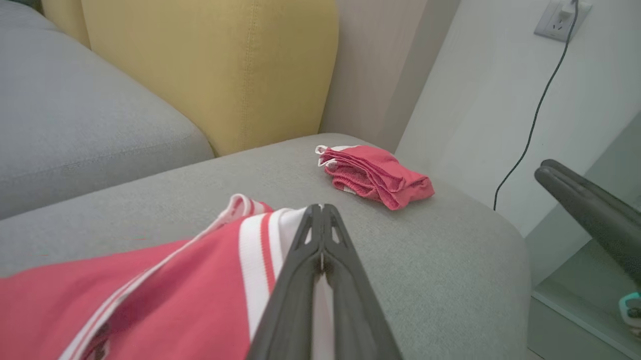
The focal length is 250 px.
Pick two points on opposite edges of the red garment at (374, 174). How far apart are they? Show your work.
Physical size ≈ 20.5 cm
Opposite edges: (316, 152), (430, 196)
Size in the image = sqrt((430 - 316)^2 + (196 - 152)^2) = 122 px
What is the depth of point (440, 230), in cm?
37.1
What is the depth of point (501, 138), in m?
0.72
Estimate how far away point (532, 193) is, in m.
0.72
